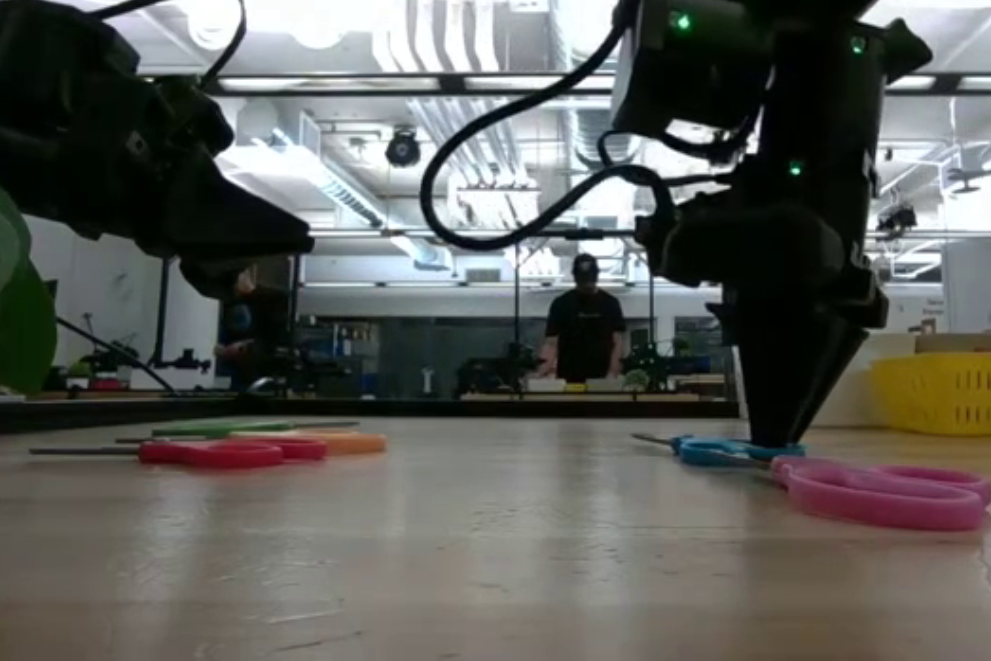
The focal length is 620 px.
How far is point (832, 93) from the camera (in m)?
0.281
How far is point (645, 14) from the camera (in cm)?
26.5
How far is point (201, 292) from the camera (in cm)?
46.8
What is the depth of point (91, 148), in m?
0.312
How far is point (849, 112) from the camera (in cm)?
28.1
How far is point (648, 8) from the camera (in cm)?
26.6
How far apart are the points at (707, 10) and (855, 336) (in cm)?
16.8
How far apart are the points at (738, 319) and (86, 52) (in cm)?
44.2
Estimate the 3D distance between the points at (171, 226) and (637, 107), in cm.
28.6
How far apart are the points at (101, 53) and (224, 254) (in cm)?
15.2
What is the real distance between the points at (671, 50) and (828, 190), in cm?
9.4
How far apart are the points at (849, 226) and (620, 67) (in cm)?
13.3
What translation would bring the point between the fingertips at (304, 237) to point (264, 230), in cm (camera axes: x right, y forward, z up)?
-1.5, -2.1, 0.2
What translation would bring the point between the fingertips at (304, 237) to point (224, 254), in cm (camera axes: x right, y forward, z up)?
-5.4, 0.1, -1.1
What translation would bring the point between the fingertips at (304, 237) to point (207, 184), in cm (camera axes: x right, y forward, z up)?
-4.8, -2.6, 3.0
